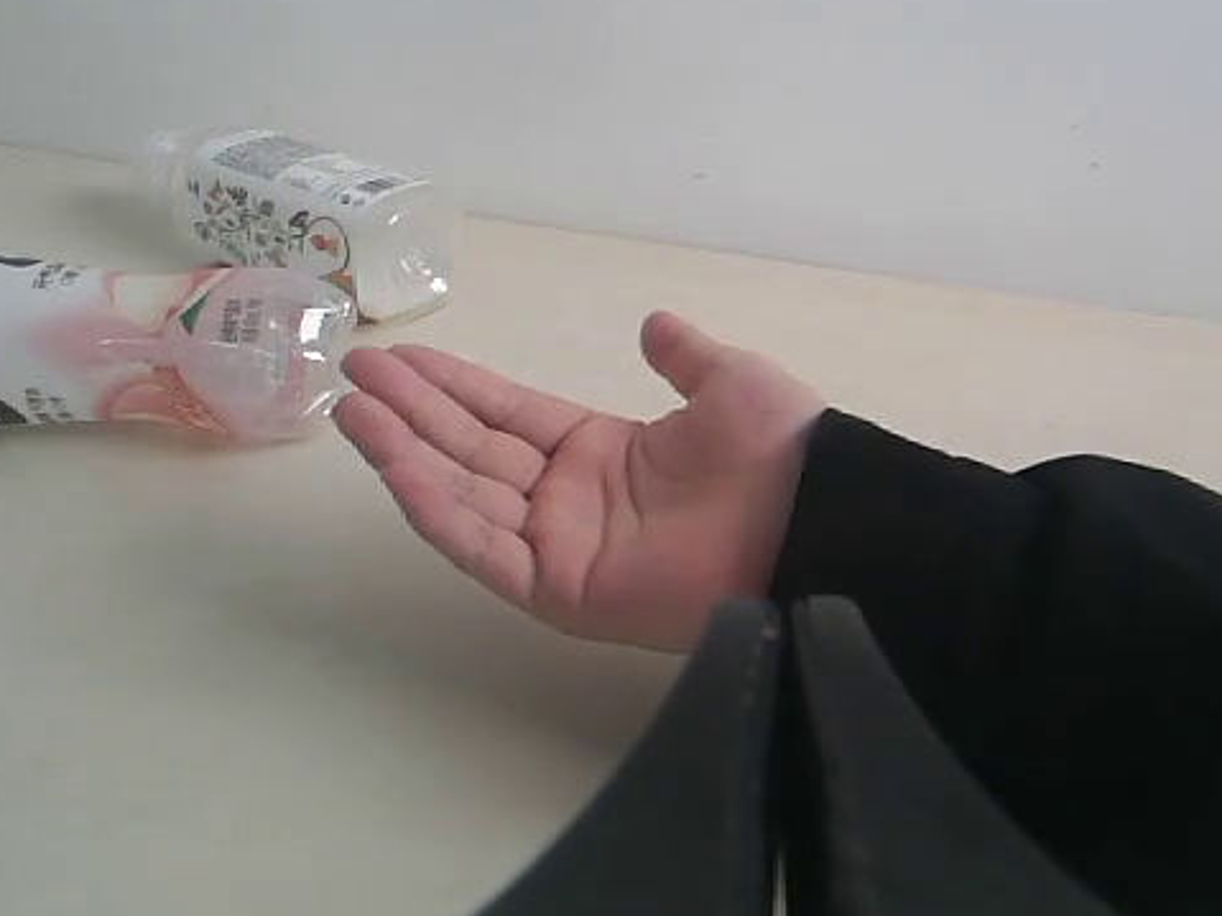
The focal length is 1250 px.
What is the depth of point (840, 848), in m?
0.077
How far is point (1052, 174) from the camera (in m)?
0.672
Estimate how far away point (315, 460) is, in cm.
48.9
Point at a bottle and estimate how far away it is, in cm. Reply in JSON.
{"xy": [256, 197], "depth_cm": 58.8}
